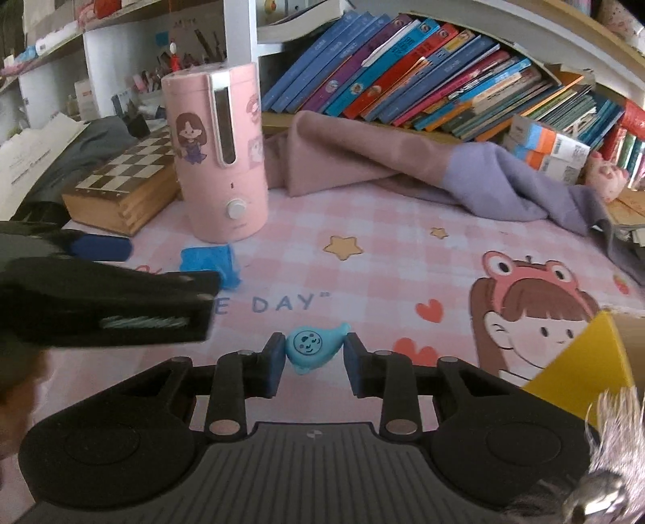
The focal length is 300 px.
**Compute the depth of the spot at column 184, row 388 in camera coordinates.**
about 7.4cm

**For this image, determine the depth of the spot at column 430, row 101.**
about 39.3cm

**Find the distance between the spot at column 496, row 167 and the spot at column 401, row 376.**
about 35.5cm

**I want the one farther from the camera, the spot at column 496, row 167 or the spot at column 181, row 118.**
the spot at column 496, row 167

